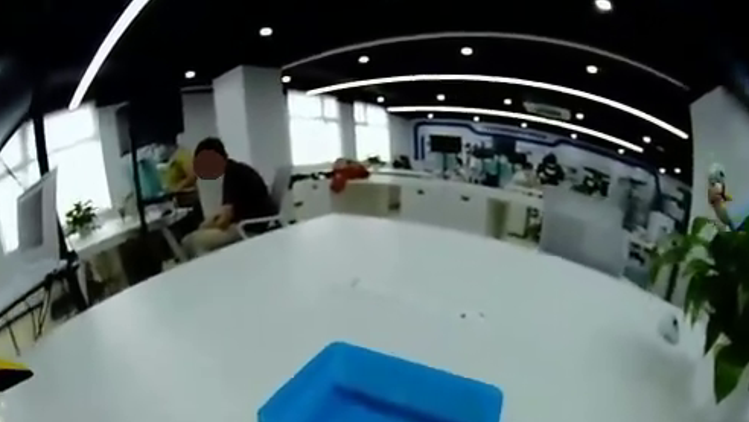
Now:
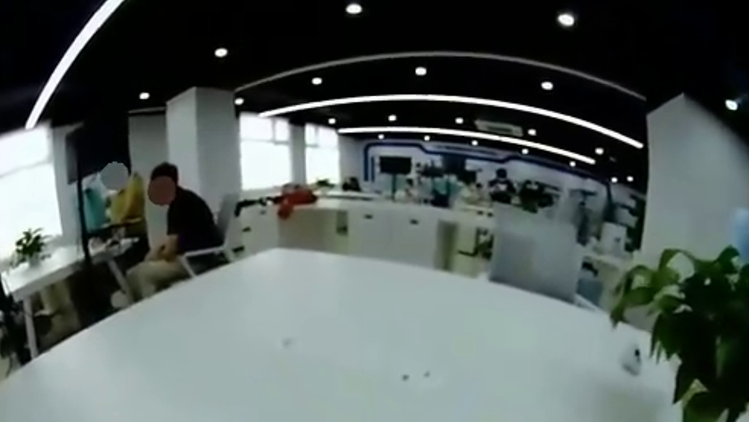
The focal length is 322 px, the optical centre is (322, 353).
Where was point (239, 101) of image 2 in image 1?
[287, 79]
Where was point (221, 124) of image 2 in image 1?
[269, 101]
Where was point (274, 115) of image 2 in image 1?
[322, 92]
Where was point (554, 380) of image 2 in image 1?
[597, 334]
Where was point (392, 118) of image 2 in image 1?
[440, 97]
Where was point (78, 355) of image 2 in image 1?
[144, 298]
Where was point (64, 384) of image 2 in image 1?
[132, 321]
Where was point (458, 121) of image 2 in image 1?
[507, 102]
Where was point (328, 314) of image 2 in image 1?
[388, 266]
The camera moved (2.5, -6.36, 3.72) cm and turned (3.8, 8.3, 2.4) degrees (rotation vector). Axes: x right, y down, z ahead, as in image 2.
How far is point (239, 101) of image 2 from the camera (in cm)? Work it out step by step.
In image 1: (287, 79)
Lens distortion: too large to triangulate
Estimated depth ≈ 374.2 cm
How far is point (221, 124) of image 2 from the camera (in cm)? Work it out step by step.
In image 1: (269, 101)
Lens distortion: too large to triangulate
Estimated depth ≈ 324.2 cm
